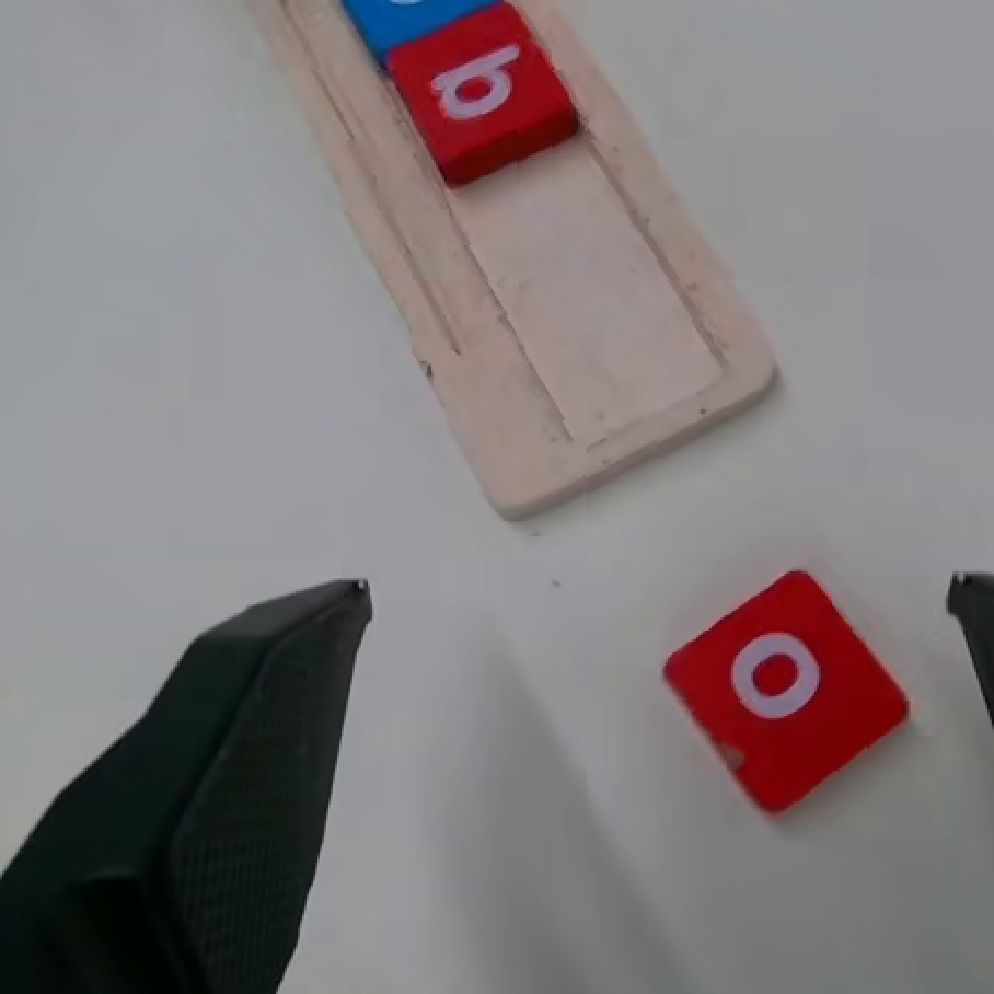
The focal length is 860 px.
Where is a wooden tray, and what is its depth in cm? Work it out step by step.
Pixel: (583, 333)
Endpoints: (375, 265), (638, 134)
Size in pixels = sqrt((638 - 375)**2 + (265 - 134)**2) = 294 px
True size ~ 6.3 cm
Distance = focal length * true size / size in pixels = 860 * 6.3 / 294 = 18.4 cm
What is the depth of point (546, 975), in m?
0.146
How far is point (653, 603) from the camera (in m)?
0.162
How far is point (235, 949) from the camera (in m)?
0.063
